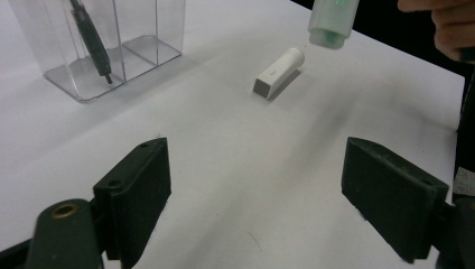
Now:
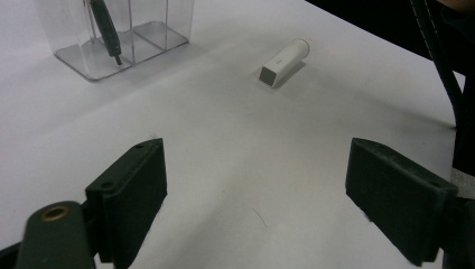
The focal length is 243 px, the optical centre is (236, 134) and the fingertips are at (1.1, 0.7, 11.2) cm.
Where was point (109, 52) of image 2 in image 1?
[98, 70]
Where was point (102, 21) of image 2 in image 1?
[89, 39]
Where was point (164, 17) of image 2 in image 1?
[154, 30]
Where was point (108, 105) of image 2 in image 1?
[98, 127]
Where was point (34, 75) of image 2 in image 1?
[22, 99]
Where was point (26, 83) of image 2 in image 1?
[14, 108]
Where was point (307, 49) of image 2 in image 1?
[302, 58]
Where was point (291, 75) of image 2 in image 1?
[286, 85]
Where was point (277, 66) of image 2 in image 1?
[271, 77]
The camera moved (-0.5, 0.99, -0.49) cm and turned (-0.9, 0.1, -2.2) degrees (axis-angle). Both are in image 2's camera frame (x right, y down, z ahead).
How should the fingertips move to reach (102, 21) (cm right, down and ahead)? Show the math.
Same point in image 1: (89, 39)
Lens distortion: small
Corrected for the turn = (89, 39) rotated by (0.9, -0.1, 2.2) degrees = (91, 29)
Shift in x = 91 - 102 = -11 px
Pixels from centre = 91 - 236 = -145 px
Depth = (focal length * move right - pixels from centre * move ahead) / shift = (243 * (-0.5) - (-145) * (-0.49)) / (-11) = (-121.5 - 71.05) / (-11) = -192.55 / (-11) = 17.5 cm
Right of the camera = (x - centre x) * depth / focal length = (102 - 236) * 17.5 / 243 = -9.7 cm
Down from the camera = (y - centre y) * depth / focal length = (21 - 134) * 17.5 / 243 = -8.1 cm
Offset = (right, down, depth) - fingertips = (-9.7, -8.1, 17.5) - (1.1, 0.7, 11.2) = (-10.8, -8.8, 6.3) cm
Would closing now pinch that exact spot? no
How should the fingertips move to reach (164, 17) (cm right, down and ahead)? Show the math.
Same point in image 1: (154, 30)
Lens distortion: small
Corrected for the turn = (154, 30) rotated by (0.9, -0.1, 2.2) degrees = (157, 22)
Shift in x = 157 - 164 = -7 px, too small to triangulate
Depth ~ 22.9 cm
Right of the camera = (x - centre x) * depth / focal length = (164 - 236) * 22.9 / 243 = -6.8 cm
Down from the camera = (y - centre y) * depth / focal length = (17 - 134) * 22.9 / 243 = -11.0 cm
Offset = (right, down, depth) - fingertips = (-6.8, -11.0, 22.9) - (1.1, 0.7, 11.2) = (-7.9, -11.7, 11.7) cm
Would closing now pinch that exact spot? no
